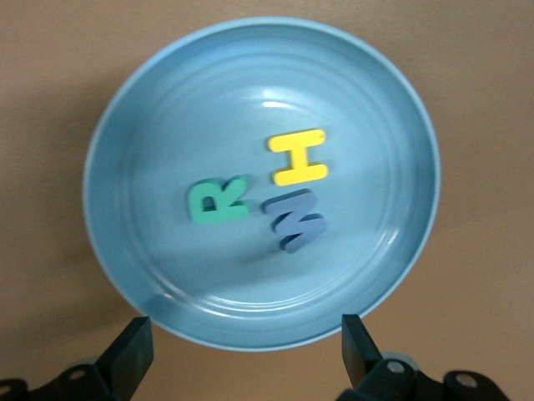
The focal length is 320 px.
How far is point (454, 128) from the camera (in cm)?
20.3
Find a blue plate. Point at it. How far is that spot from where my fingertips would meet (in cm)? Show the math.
Where the fingertips would meet: at (247, 319), depth: about 16.4 cm
Blue plate: at (134, 275), depth: about 19.1 cm
Forward = object depth - fingertip depth = 19.1 - 16.4 = 2.7 cm
Right of the fingertips: about -6.9 cm
Down from the fingertips: about -1.6 cm
Total distance = sqrt(forward^2 + right^2 + down^2) = sqrt(2.7^2 + (-6.9)^2 + (-1.6)^2) = 7.6 cm
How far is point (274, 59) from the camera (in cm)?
16.8
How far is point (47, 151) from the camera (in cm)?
17.6
